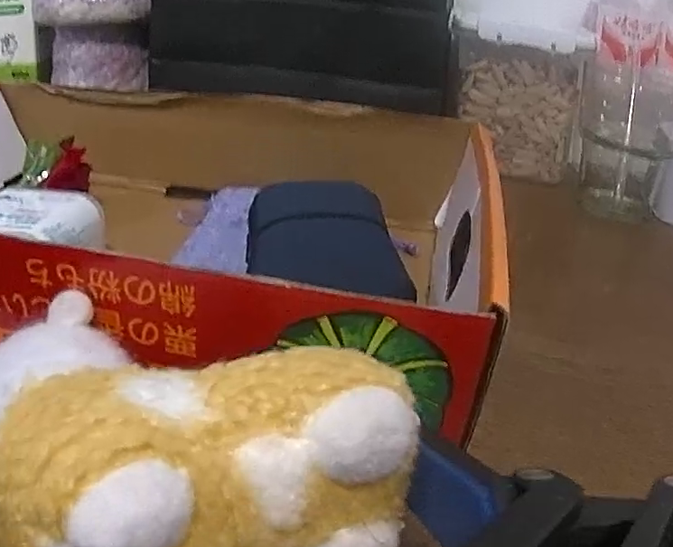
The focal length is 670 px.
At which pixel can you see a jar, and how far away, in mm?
(513, 102), 512 mm

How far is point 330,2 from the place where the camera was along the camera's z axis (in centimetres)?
51.0

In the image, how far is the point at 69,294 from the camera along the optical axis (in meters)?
0.199

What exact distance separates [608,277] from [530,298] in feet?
0.238

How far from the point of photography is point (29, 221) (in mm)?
272

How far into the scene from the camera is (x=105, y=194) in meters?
0.424

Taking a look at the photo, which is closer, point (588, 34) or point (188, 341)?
point (188, 341)

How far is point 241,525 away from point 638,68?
20.56 inches

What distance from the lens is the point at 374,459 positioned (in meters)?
0.107

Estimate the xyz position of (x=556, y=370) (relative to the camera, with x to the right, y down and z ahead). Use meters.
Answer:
(0.102, 0.043, 0.296)

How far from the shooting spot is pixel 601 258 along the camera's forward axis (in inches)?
16.28

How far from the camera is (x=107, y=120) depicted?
1.384ft

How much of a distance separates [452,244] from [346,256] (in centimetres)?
6.7

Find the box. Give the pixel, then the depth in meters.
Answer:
(107,292), 0.199 meters

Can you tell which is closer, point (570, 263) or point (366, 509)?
point (366, 509)

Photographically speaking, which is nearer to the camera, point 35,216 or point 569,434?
point 569,434

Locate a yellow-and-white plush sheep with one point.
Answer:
[197,482]

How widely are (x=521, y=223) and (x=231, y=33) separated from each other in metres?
0.284

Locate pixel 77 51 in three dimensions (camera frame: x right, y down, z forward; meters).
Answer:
(-0.238, -0.212, 0.577)

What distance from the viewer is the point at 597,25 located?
1.715 ft
